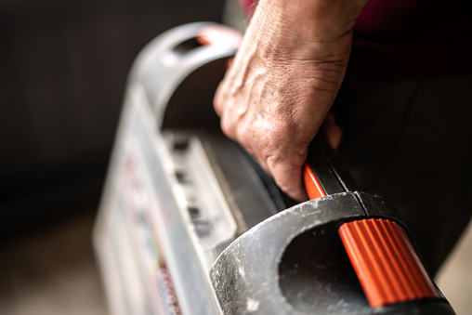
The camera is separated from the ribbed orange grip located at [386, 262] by 32 centimetres.
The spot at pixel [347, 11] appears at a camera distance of 35 centimetres.
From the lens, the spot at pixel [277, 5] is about 36 centimetres away.
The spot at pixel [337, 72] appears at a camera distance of 37 centimetres.
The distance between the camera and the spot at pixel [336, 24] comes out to 35 centimetres.
